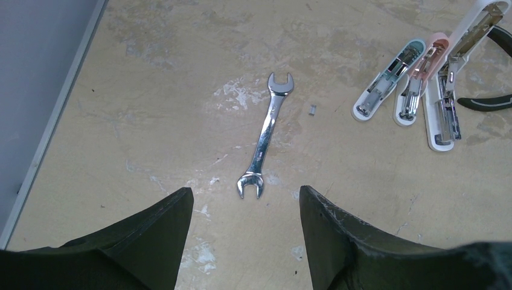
> Quick check: fingertips to the wrench, along the approach axis, how far? I need it in metres. No need to be exact. Answer in a sentence.
The along-axis distance from the fingertips to the wrench works out to 0.11 metres.
